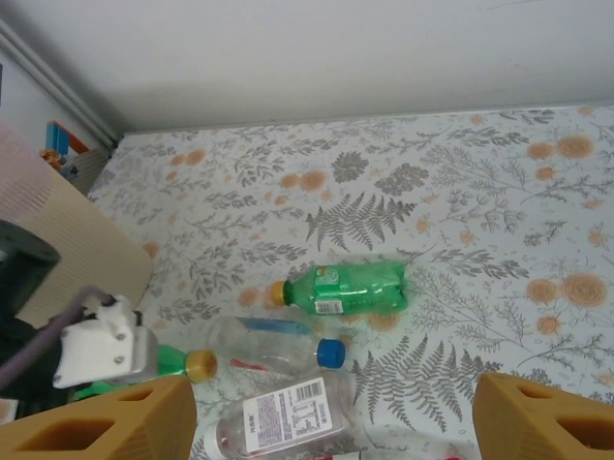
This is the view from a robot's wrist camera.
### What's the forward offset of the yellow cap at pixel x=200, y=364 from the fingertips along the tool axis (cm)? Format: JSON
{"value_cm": 25.2}

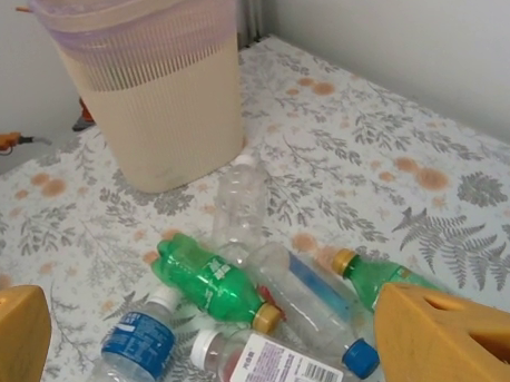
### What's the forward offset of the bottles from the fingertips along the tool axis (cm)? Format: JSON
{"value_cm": 28.8}

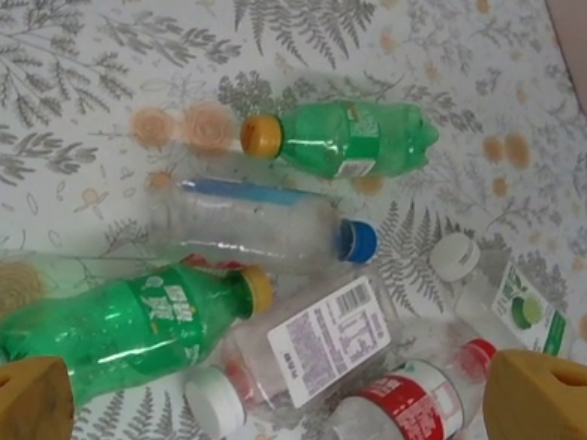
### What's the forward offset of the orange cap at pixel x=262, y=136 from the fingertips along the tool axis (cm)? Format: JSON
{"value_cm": 29.8}

